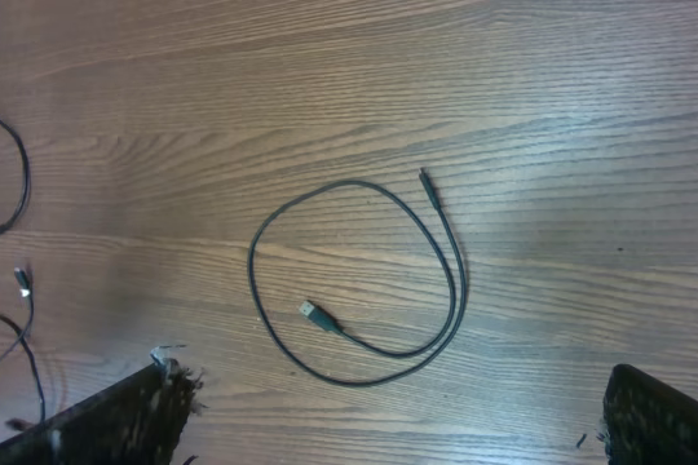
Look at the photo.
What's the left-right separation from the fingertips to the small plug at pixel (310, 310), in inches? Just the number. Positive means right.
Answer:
-3.8
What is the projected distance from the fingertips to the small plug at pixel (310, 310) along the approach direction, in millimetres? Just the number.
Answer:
283
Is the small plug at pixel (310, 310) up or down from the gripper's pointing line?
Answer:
down
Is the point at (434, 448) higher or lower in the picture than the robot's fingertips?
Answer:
lower
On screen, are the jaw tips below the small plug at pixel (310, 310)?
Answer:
yes
